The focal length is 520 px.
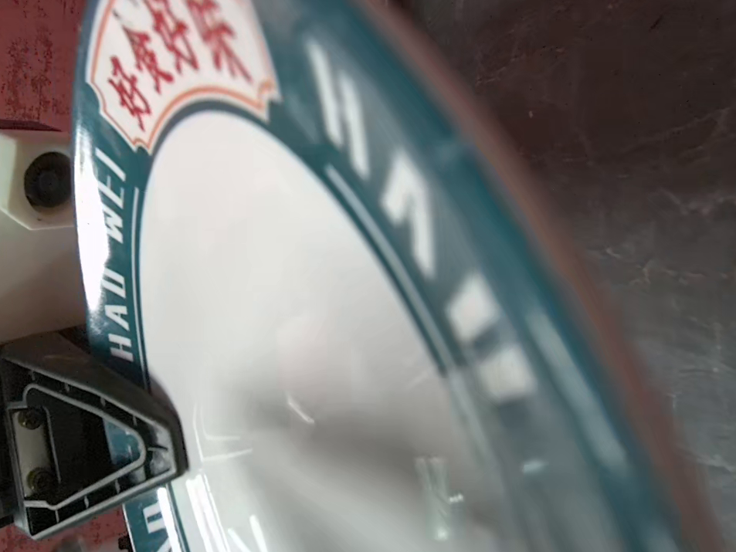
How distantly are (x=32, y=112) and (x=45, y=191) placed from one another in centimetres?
57.9

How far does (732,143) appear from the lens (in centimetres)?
23.1

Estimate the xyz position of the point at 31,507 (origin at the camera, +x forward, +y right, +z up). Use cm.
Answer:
(15.9, -11.6, -7.6)

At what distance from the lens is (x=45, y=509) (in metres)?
0.162

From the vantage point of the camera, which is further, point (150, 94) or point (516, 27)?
point (516, 27)

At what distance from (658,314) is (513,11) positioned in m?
0.174

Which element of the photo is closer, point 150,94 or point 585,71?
point 150,94

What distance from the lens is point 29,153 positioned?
161 millimetres

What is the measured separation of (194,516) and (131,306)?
0.059m

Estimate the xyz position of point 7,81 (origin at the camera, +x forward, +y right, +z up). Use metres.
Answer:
(0.592, -0.470, 0.241)

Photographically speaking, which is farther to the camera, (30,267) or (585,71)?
(585,71)

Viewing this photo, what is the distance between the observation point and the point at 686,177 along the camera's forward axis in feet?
0.797

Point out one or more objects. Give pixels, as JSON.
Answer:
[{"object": "plate", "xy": [314, 384]}]

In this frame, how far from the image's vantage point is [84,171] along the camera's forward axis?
132mm

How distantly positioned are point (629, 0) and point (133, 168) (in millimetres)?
245

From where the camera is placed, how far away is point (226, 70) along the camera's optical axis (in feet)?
0.217

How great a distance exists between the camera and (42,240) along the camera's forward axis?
173 mm

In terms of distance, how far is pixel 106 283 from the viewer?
146 mm
